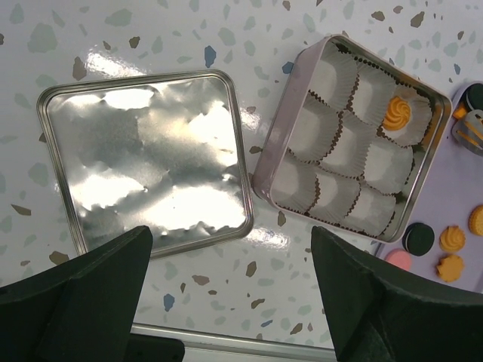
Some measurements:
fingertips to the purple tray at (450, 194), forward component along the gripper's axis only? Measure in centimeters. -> Approximately 18.8 centimeters
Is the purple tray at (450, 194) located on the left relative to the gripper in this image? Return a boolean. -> False
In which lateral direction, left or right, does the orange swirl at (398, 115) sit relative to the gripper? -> Right
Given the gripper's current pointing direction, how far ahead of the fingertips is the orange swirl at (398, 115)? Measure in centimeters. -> Approximately 22.0 centimeters
